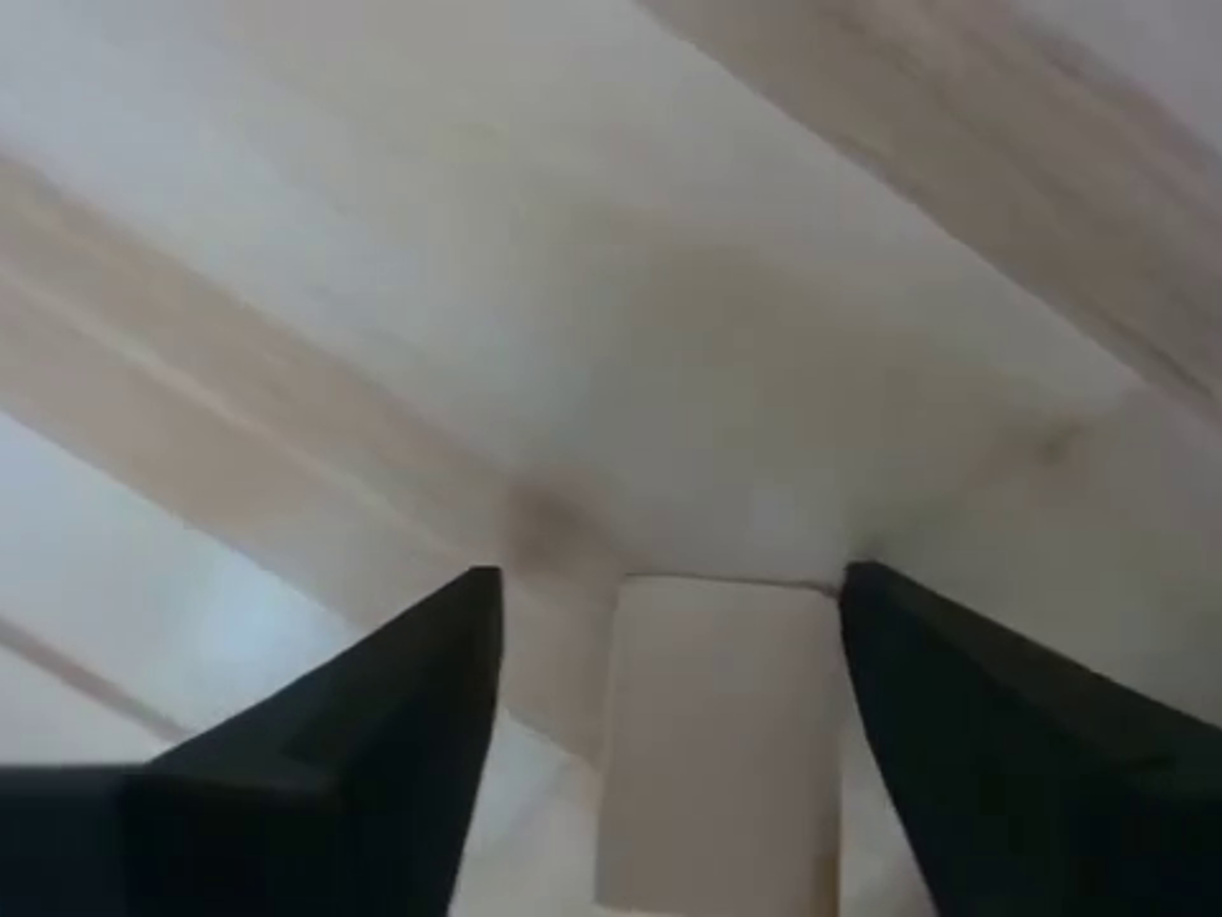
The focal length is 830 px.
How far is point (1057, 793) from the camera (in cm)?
6.5
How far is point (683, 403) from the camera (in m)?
0.10
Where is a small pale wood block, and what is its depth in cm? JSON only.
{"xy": [719, 836], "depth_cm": 9.9}
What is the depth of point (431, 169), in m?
0.09
